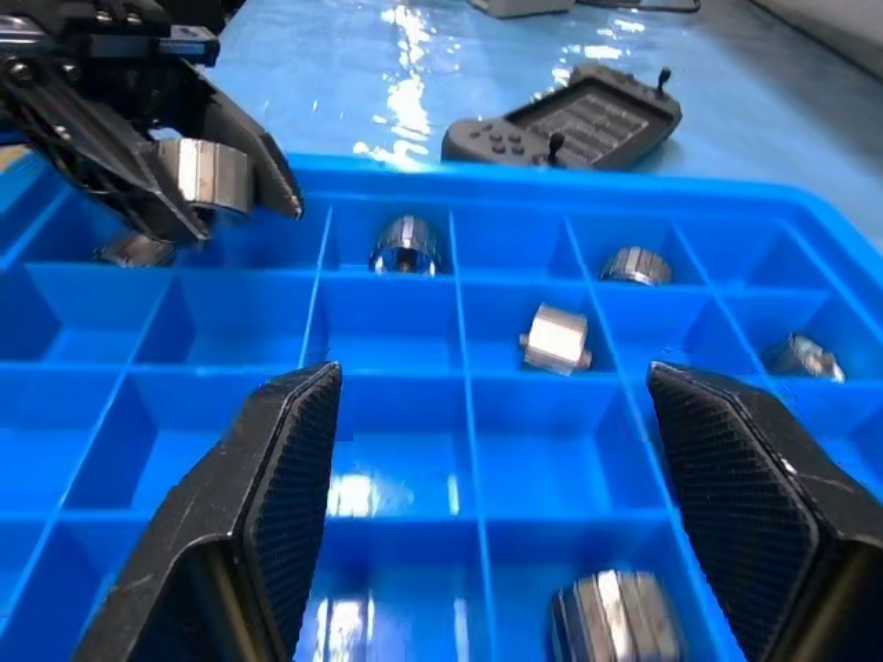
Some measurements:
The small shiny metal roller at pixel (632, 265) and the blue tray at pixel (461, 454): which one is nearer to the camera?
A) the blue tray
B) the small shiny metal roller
A) the blue tray
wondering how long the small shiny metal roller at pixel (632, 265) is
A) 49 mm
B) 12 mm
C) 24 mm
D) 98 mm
C) 24 mm
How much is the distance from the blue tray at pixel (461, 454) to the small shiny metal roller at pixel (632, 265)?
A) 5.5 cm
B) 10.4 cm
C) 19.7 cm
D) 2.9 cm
B) 10.4 cm
